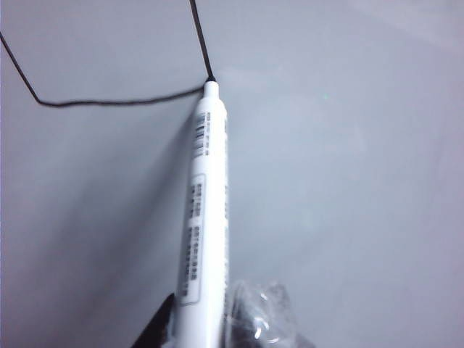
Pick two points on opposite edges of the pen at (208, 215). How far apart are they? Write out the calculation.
Actual size ≈ 1.4 cm
Edge pixels: (186, 213), (227, 217)
Apparent size = √((227 − 186)² + (217 − 213)²) = 41 px
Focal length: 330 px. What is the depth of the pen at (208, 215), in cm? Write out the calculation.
Depth = focal length × actual size ÷ apparent size = 330 × 1.4 ÷ 41 = 11.3 cm
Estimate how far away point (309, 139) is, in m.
0.166
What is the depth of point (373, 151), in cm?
16.7
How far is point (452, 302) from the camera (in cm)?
22.3
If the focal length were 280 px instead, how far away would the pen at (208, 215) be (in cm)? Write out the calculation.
Depth = focal length × actual size ÷ apparent size = 280 × 1.4 ÷ 41 = 9.6 cm
